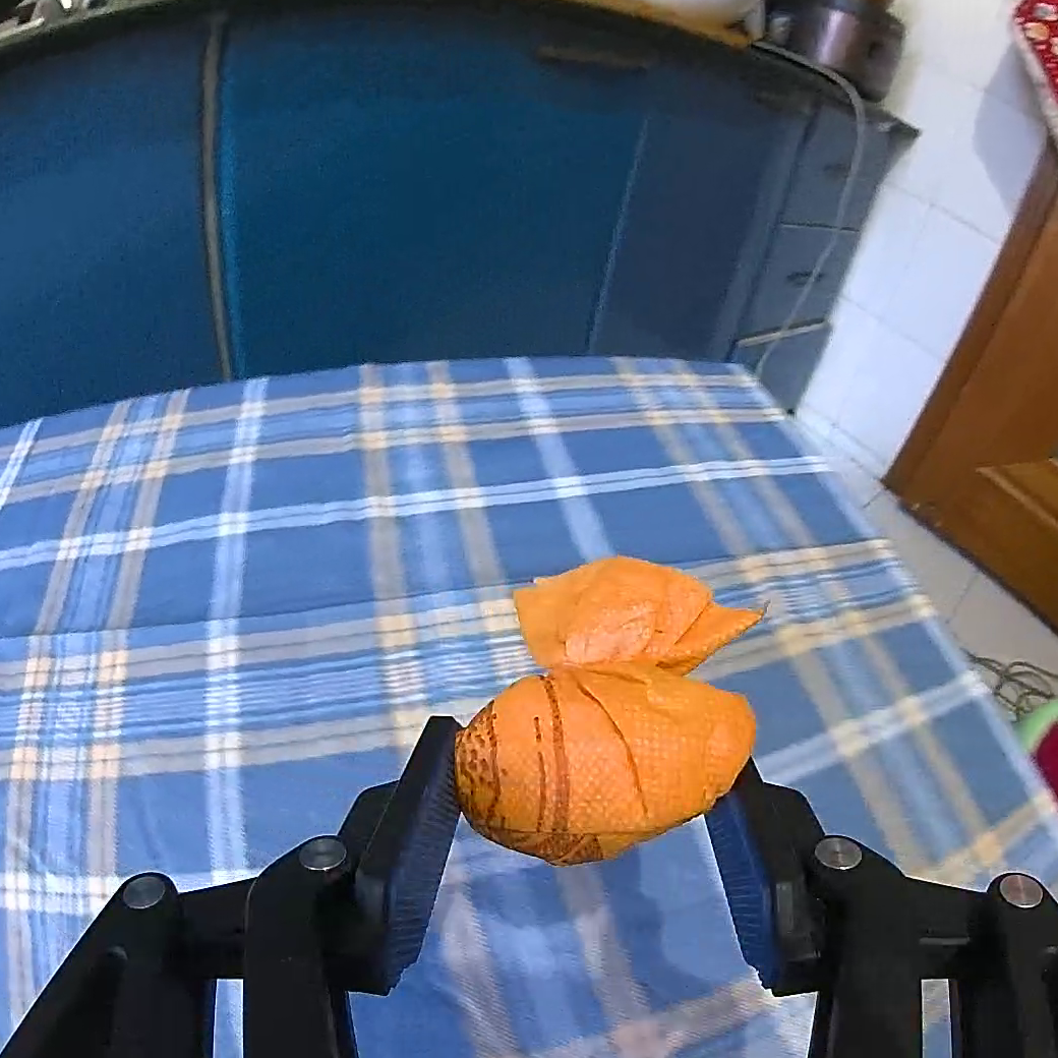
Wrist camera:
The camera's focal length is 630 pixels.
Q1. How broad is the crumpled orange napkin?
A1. 4.1 centimetres.

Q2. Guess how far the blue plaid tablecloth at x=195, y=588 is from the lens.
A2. 21.4 centimetres.

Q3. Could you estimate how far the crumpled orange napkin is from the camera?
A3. 9.3 centimetres.

